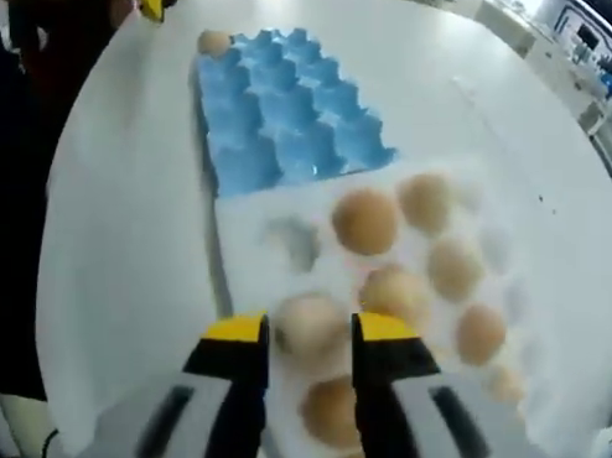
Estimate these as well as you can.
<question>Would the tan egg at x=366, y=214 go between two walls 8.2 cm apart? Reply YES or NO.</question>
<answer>YES</answer>
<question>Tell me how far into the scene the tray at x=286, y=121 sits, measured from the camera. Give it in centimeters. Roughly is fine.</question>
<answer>approx. 21 cm</answer>
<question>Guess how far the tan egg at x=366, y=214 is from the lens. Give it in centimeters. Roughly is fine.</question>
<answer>approx. 15 cm</answer>
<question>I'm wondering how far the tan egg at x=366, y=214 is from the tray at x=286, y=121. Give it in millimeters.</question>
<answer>approx. 104 mm</answer>
